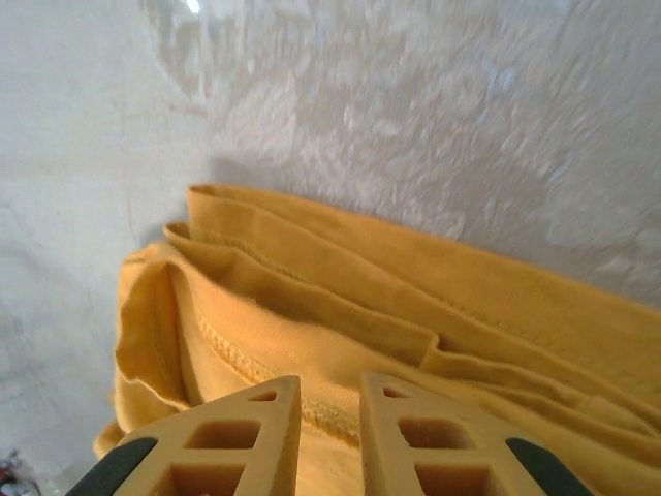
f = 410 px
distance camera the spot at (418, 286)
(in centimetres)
Approx. 10.7 centimetres.
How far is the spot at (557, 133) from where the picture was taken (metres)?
Approx. 0.084 metres.
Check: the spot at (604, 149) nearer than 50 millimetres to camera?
Nope.
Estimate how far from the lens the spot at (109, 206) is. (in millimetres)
Approx. 208 millimetres.
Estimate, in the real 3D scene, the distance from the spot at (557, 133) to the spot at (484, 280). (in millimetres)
Approx. 35 millimetres.
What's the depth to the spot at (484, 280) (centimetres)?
Approx. 9.6 centimetres.
